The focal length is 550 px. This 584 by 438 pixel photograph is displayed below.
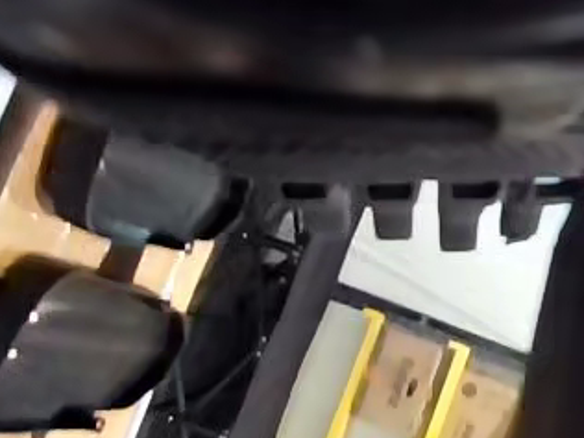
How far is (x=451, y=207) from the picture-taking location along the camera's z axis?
4.03 inches

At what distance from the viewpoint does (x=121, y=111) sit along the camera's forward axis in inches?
2.50

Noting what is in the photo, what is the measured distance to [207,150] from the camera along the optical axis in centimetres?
7.3

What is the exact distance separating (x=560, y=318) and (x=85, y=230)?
1.692 ft

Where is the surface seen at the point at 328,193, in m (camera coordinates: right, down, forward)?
(0.007, -0.004, 0.102)

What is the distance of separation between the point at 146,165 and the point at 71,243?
0.096 meters

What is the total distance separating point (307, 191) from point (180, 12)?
0.052 m

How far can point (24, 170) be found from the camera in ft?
1.584

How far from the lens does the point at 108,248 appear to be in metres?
0.606

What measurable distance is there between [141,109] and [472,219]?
66 millimetres

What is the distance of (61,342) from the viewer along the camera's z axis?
0.530m

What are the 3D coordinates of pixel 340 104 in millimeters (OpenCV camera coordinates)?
(5, -11, 56)

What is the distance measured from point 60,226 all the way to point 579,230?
1.754ft

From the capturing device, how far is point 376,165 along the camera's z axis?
76mm

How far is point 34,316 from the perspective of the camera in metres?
0.486

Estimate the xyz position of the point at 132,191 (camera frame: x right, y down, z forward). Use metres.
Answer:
(-0.140, -0.022, 0.566)

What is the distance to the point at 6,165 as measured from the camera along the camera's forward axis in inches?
18.50
